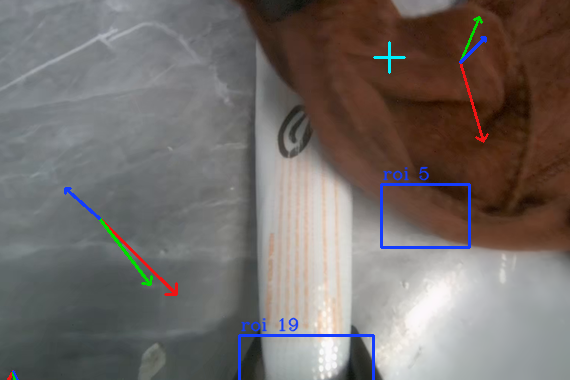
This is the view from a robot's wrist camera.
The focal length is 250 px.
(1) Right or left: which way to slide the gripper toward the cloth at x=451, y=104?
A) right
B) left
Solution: A) right
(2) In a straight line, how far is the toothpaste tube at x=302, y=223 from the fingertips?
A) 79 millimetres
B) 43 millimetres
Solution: B) 43 millimetres
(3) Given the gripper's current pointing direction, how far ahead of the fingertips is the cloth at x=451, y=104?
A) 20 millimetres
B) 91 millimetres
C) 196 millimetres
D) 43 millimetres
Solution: D) 43 millimetres
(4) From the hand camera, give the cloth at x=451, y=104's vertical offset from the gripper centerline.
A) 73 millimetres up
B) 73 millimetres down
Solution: A) 73 millimetres up
